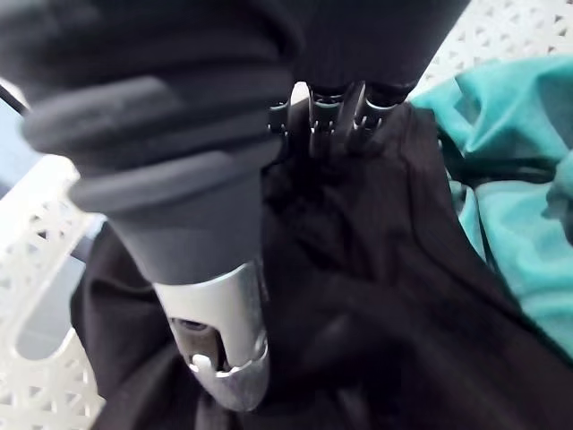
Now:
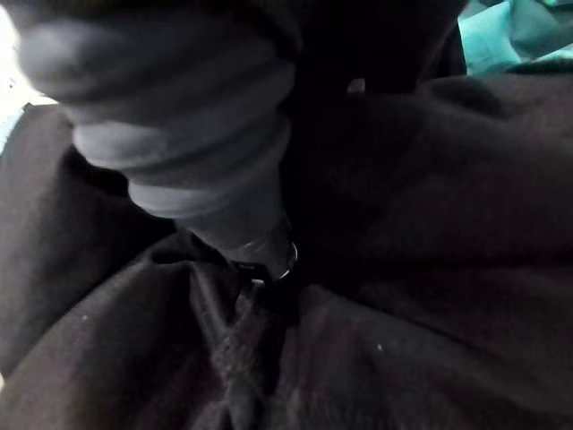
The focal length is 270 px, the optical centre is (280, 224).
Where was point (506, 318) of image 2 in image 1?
out of view
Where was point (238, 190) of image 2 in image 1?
moved
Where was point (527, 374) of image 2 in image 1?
out of view
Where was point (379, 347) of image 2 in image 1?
out of view
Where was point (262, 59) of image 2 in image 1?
on the gripper
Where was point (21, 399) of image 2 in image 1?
out of view
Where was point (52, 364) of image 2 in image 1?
out of view
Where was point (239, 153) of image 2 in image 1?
moved
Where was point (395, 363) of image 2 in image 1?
out of view
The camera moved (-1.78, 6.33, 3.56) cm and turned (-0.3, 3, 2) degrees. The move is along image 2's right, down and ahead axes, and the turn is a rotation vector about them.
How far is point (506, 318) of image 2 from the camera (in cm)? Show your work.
Match in image 1: out of view, so can't triangulate
Depth by eye ≈ 7.8 cm
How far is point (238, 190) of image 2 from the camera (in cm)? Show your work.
Match in image 1: it moved, so can't triangulate
Depth by eye ≈ 6.5 cm
